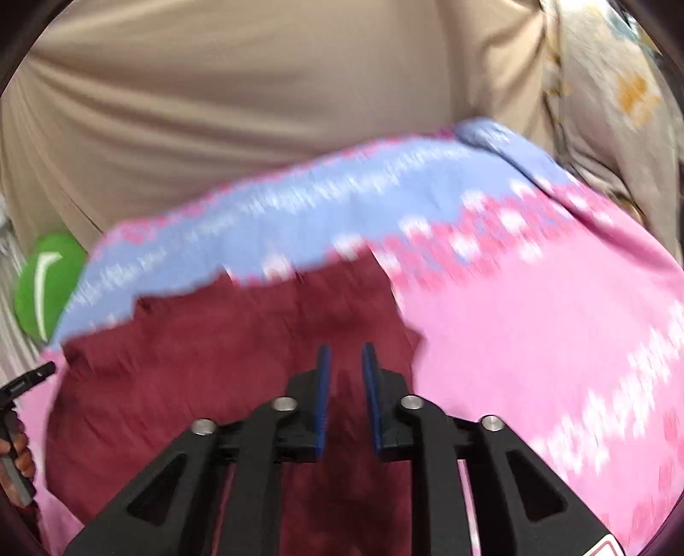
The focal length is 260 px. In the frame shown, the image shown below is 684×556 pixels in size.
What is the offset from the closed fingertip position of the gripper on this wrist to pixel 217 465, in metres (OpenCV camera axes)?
(-0.038, 0.015, -0.071)

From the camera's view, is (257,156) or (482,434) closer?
(482,434)

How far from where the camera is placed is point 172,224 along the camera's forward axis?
0.53 metres

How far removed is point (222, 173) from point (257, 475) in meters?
0.59

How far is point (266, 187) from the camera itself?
48.1 cm

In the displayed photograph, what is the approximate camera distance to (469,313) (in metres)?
0.24

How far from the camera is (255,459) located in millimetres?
53

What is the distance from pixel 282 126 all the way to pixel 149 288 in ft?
1.34

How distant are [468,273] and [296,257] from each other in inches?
8.58

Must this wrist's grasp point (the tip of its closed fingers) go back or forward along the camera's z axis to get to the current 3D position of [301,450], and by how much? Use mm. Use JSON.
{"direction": "back", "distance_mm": 65}

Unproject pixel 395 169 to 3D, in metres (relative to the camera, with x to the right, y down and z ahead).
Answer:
(0.093, -0.214, 0.433)

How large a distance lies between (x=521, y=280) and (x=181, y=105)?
2.029 ft

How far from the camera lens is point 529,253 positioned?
0.878 feet

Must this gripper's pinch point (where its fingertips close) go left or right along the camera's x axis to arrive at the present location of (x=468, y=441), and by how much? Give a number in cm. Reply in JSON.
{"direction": "right", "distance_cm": 3.7}

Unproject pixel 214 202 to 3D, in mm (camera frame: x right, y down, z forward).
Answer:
(-283, -190, 513)

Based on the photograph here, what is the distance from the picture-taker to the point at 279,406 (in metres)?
0.07

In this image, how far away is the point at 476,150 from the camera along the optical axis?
0.40 meters

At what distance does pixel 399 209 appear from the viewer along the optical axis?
1.216 ft

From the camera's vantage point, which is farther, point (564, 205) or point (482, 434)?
point (564, 205)

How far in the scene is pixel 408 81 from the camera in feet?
1.32

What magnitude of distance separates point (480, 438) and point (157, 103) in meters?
0.62

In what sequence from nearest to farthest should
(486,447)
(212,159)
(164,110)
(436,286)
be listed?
(486,447), (436,286), (164,110), (212,159)

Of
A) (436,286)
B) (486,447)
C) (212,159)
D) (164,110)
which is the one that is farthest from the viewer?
(212,159)

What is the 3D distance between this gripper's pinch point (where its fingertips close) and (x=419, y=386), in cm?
10.1

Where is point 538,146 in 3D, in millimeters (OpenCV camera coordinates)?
(366, -266, 340)

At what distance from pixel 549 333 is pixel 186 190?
0.70 meters
